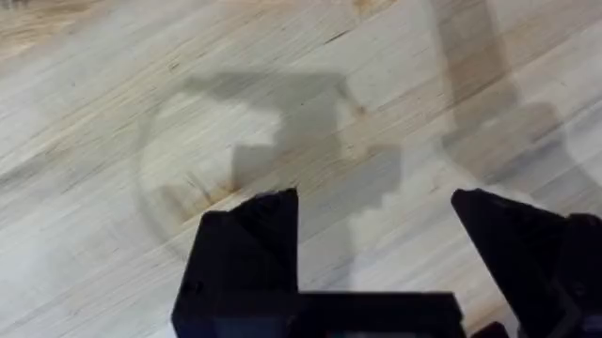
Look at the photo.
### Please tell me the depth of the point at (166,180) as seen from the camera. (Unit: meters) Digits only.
0.372

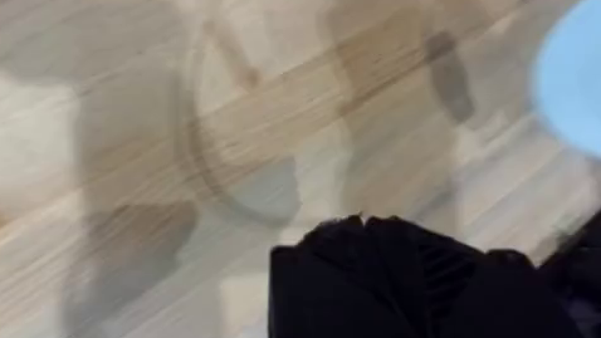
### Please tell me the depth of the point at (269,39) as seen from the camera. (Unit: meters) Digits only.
0.285

